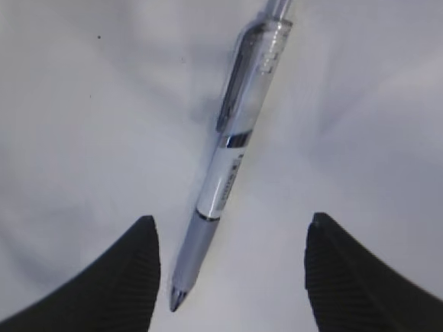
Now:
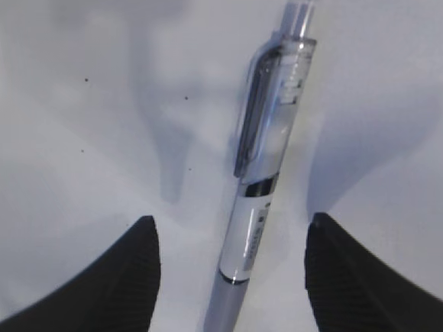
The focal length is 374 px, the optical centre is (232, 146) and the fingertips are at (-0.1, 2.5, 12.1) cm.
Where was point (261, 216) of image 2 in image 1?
[234, 165]
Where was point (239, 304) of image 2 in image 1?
[210, 237]
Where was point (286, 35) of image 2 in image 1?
[269, 15]
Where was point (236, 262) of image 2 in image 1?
[211, 203]
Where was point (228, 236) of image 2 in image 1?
[206, 180]
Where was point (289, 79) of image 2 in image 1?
[268, 52]
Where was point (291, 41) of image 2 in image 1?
[272, 21]
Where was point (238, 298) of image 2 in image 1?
[210, 232]
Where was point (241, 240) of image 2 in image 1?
[216, 184]
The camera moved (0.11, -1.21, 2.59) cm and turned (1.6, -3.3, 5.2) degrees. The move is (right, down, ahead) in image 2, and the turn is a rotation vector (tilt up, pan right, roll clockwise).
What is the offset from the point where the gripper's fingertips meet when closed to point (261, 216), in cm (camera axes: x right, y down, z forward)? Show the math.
Same point in image 1: (234, 165)
Lens distortion: small
Without the rotation = (234, 165) rotated by (-1.6, 3.3, -5.2) degrees = (258, 174)
Parallax in y = 174 - 216 = -42 px
Pixels from centre = 174 - 146 = 28 px
Depth = (focal length * move down - pixels from centre * move ahead) / parallax = (374 * (-1.21) - 28 * 2.59) / (-42) = (-452.54 - 72.52) / (-42) = -525.06 / (-42) = 12.5 cm
Right of the camera = (x - centre x) * depth / focal length = (261 - 232) * 12.5 / 374 = 1.0 cm
Down from the camera = (y - centre y) * depth / focal length = (216 - 146) * 12.5 / 374 = 2.3 cm
Offset = (right, down, depth) - fingertips = (1.0, 2.3, 12.5) - (-0.1, 2.5, 12.1) = (1.1, -0.2, 0.4) cm
Between the fingers? yes
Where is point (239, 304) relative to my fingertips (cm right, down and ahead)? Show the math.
Same point in image 1: (210, 237)
Lens distortion: small
Without the rotation = (210, 237) rotated by (-1.6, 3.3, -5.2) degrees = (240, 249)
Parallax in y = 249 - 304 = -55 px
Pixels from centre = 249 - 146 = 103 px
Depth = (focal length * move down - pixels from centre * move ahead) / parallax = (374 * (-1.21) - 103 * 2.59) / (-55) = (-452.54 - 266.77) / (-55) = -719.31 / (-55) = 13.1 cm
Right of the camera = (x - centre x) * depth / focal length = (239 - 232) * 13.1 / 374 = 0.2 cm
Down from the camera = (y - centre y) * depth / focal length = (304 - 146) * 13.1 / 374 = 5.5 cm
Offset = (right, down, depth) - fingertips = (0.2, 5.5, 13.1) - (-0.1, 2.5, 12.1) = (0.3, 3.0, 1.0) cm
Between the fingers? no
